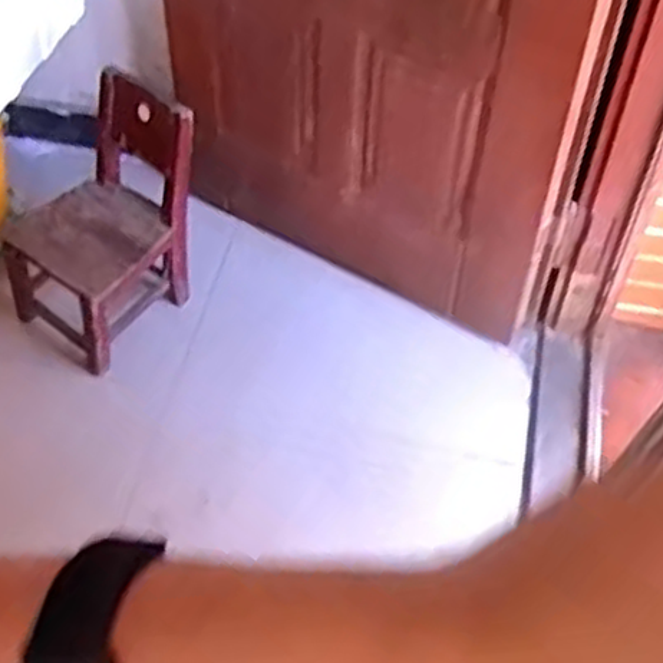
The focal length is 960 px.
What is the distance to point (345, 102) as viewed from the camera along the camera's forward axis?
1.556 metres

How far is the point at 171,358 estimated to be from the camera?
68.84 inches

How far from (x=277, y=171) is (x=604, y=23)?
66.8cm

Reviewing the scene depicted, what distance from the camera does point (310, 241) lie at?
1.890m

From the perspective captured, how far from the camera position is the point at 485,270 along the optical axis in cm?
164.1

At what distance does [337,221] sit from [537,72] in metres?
0.545

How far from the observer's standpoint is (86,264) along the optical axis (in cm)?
158.4

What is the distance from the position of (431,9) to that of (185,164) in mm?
466

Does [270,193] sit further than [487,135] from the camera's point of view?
Yes

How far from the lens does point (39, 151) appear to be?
6.581 feet

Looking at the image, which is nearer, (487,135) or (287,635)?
(287,635)

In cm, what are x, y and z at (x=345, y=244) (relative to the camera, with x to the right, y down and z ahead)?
(2.2, -16.7, 183.9)

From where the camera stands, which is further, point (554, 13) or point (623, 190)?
point (623, 190)

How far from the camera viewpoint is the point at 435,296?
5.810 feet

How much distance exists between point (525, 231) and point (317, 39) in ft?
1.446

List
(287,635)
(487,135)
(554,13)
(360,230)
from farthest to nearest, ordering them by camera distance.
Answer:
(360,230)
(487,135)
(554,13)
(287,635)

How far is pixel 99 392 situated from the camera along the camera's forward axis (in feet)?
5.597

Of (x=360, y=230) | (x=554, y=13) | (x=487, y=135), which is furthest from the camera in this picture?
(x=360, y=230)

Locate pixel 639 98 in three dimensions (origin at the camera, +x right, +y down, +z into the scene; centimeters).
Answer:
(41.7, -32.4, 139.1)

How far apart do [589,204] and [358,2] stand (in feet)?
1.581

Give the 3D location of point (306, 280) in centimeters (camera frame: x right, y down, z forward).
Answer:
(-5.4, -10.4, 193.3)

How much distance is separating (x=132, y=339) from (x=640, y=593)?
5.081 ft

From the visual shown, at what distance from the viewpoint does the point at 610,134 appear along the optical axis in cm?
145.5
